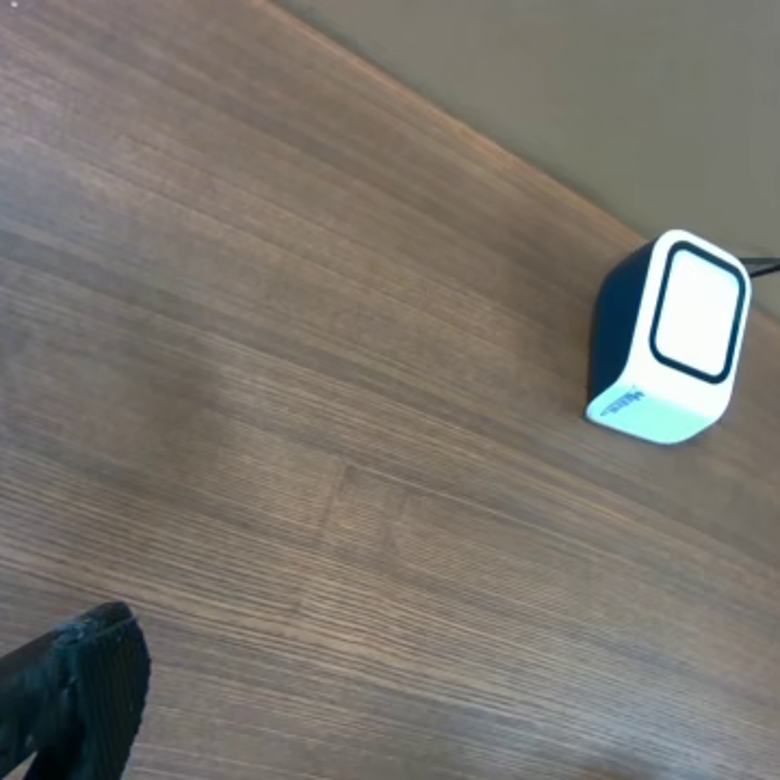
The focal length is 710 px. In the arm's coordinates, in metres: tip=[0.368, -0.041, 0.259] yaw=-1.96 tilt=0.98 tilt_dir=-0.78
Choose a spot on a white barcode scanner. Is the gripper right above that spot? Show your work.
White barcode scanner: at (677, 291)
Going straight down, the gripper lands at: (187, 681)
Gap right in the image ≈ 0.243 m
Gap up in the image ≈ 0.239 m
Image right, in the arm's axes = (cos(yaw), sin(yaw)) = (cos(-1.96), sin(-1.96)) = (-0.379, -0.925)
Image up, in the arm's axes = (-sin(yaw), cos(yaw)) = (0.925, -0.379)
Move = gap right · image right + gap up · image up = 0.243 · (-0.379, -0.925) + 0.239 · (0.925, -0.379) = (0.129, -0.315) m
New position = tip + move = (0.368, -0.041) + (0.129, -0.315) = (0.497, -0.356) m
Length of the move = √(0.129² + (-0.315)²) = 0.340 m
Lined up (within 0.02 m)? 0.340 ≥ 0.02, so no
